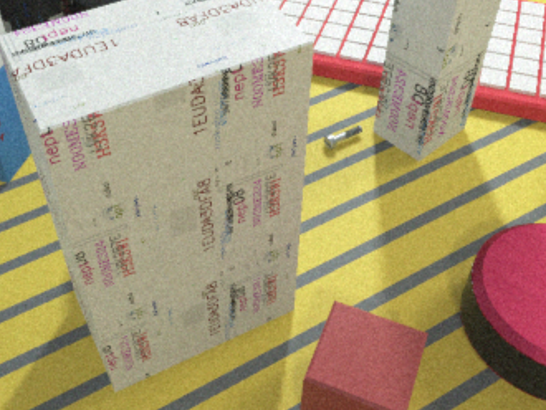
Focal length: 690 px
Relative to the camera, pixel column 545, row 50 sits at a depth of 49.0 cm.
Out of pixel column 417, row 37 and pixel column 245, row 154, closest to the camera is pixel column 245, row 154.
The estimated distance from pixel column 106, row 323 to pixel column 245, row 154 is 9.5 cm.
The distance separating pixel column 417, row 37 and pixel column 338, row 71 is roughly 10.6 cm.
